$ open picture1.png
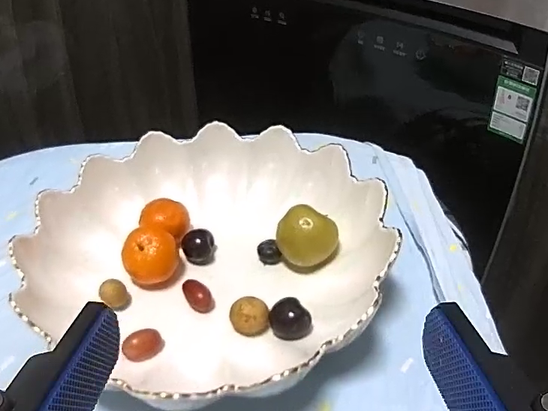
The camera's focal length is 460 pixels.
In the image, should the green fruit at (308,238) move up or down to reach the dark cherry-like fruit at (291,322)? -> down
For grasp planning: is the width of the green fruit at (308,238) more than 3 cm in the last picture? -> Yes.
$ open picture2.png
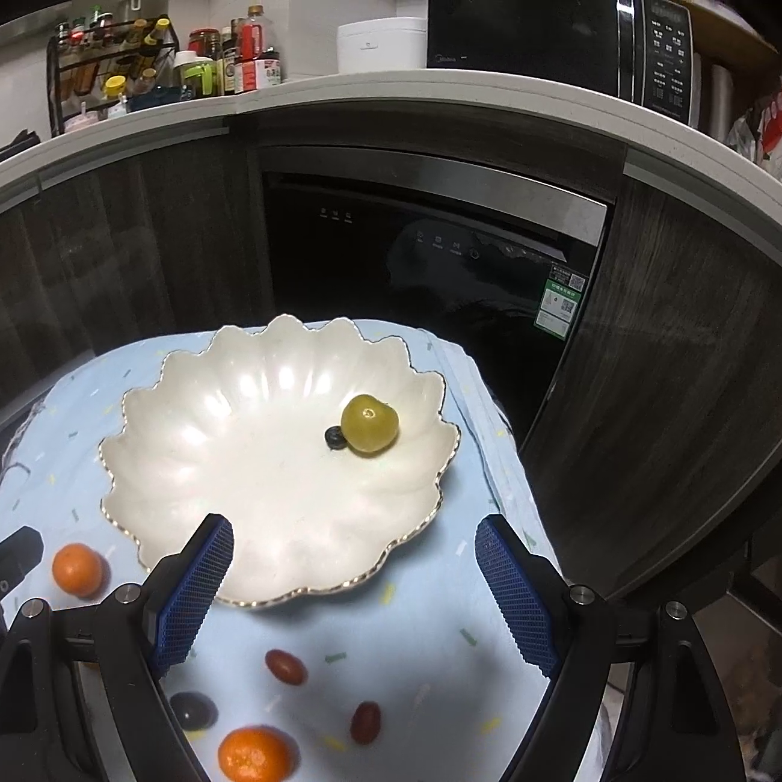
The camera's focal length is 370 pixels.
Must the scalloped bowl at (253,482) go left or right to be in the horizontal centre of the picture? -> right
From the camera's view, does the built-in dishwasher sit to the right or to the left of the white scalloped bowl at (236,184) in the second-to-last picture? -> right
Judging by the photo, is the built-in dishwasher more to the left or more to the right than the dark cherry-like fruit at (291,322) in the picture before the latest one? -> right
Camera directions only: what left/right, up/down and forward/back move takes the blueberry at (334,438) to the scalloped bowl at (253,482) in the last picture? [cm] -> left 7, down 4, back 2
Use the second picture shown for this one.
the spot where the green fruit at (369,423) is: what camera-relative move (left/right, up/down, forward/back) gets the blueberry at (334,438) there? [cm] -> right 3, up 1, back 3
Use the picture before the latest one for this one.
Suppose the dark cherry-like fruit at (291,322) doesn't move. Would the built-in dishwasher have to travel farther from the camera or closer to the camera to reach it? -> closer
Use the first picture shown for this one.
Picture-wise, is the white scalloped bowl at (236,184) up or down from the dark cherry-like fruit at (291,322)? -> up
